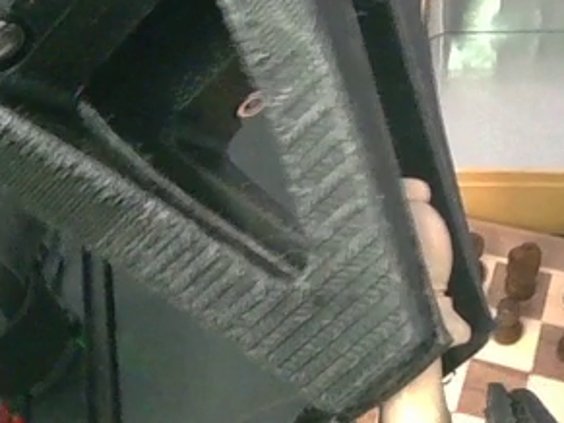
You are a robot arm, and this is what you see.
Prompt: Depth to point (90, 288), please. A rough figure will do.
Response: roughly 18 in

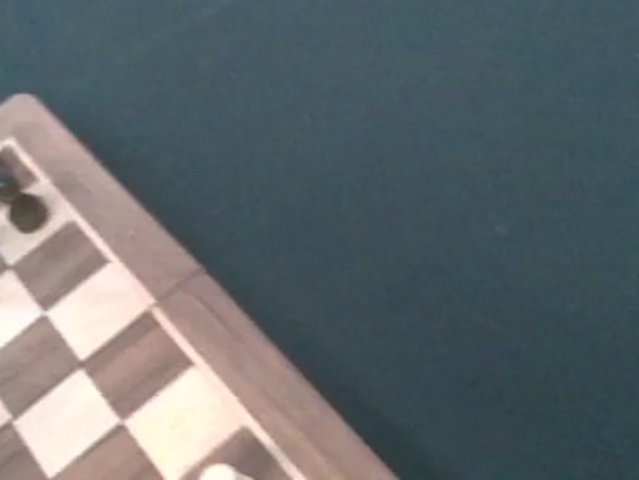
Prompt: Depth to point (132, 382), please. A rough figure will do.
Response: roughly 11 in

